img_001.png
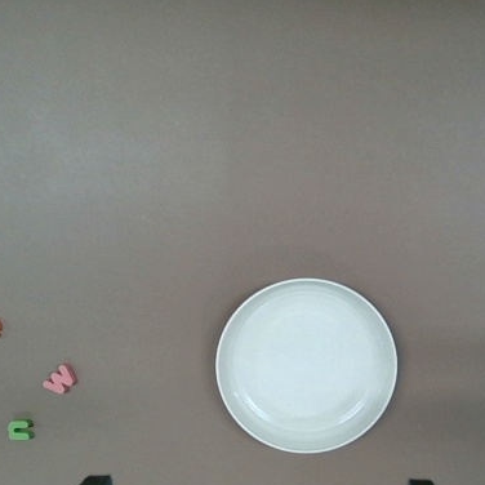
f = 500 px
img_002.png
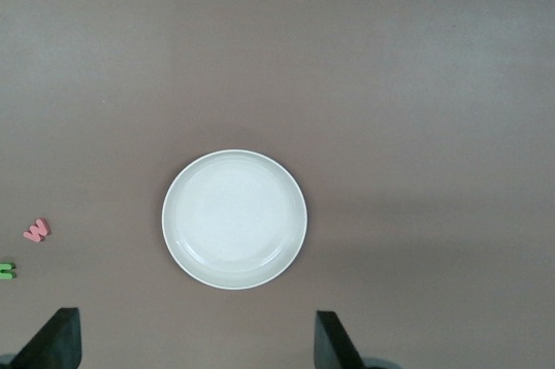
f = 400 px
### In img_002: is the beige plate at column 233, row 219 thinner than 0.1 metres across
no

